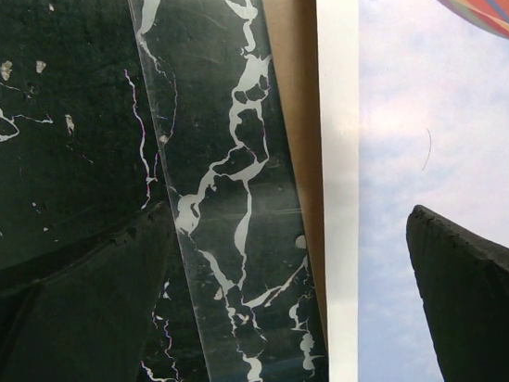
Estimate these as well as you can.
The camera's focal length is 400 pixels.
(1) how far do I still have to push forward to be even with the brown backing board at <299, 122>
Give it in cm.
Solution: 5.1 cm
